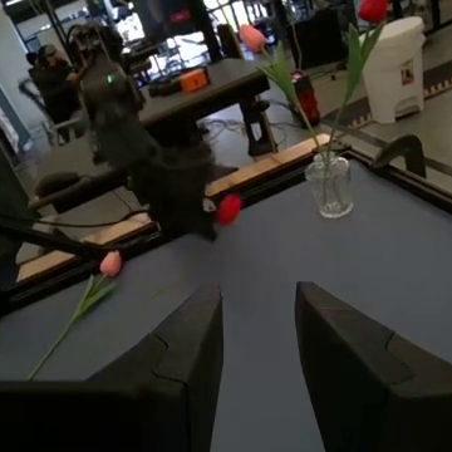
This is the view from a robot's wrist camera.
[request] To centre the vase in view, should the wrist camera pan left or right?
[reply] right
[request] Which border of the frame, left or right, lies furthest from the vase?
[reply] left
